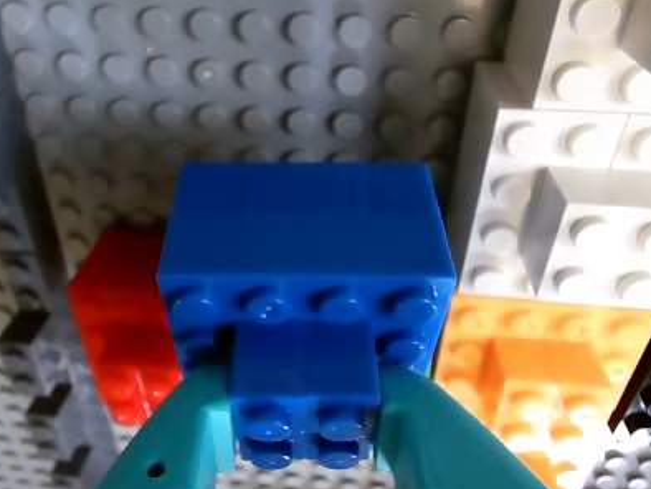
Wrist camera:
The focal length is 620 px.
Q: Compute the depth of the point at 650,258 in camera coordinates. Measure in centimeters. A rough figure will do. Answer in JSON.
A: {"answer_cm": 8}
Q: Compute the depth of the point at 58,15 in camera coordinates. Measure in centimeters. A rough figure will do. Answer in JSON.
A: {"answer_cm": 9}
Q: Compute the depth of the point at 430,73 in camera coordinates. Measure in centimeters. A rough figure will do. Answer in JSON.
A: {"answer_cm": 10}
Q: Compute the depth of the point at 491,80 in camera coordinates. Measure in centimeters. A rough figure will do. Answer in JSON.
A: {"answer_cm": 9}
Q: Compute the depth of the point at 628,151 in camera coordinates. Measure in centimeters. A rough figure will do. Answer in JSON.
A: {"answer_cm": 8}
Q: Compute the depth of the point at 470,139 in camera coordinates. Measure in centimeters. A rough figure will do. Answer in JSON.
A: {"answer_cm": 9}
